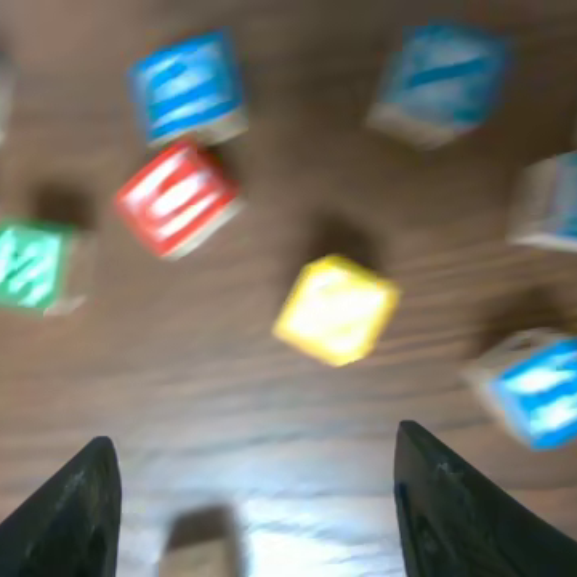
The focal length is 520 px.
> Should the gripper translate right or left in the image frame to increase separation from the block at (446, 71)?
left
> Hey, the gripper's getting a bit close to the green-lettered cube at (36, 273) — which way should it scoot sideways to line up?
left
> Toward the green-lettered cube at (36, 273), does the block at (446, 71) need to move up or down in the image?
down
